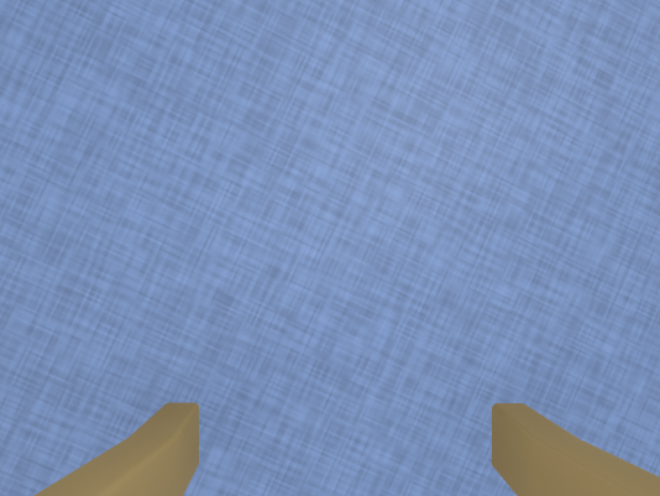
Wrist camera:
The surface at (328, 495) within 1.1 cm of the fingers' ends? No
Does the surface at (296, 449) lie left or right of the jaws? Left, no doubt.
